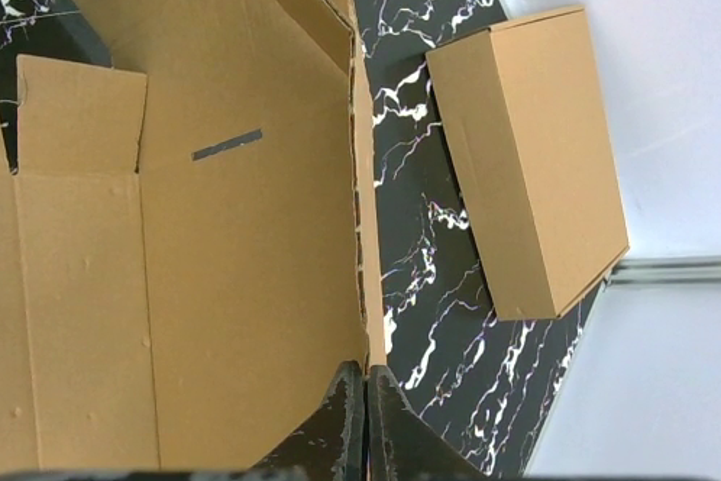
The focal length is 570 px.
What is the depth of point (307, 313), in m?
0.219
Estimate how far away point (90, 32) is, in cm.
30.1
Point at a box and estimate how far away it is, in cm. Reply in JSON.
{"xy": [517, 84], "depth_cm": 47.4}
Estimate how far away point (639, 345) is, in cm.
70.4
